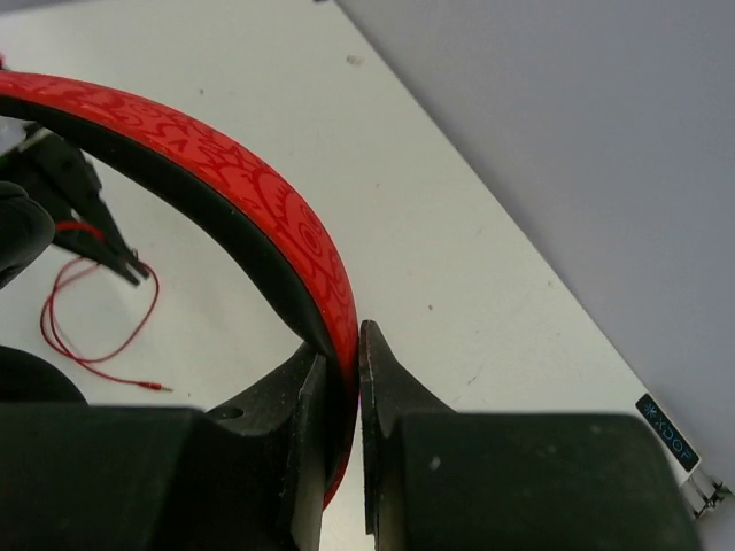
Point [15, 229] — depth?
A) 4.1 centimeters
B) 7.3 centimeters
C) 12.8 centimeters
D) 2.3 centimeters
C)
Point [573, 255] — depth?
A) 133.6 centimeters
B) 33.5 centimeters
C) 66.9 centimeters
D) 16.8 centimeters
C)
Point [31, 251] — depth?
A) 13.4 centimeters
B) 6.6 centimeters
A)
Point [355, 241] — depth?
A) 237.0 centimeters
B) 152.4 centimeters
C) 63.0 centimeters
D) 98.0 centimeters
C)
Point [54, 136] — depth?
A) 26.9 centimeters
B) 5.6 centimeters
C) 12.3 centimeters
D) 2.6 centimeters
A)
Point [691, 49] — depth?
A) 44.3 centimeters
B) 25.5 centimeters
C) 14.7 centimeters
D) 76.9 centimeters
A)
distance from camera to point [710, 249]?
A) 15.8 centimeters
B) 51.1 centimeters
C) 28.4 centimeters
B)
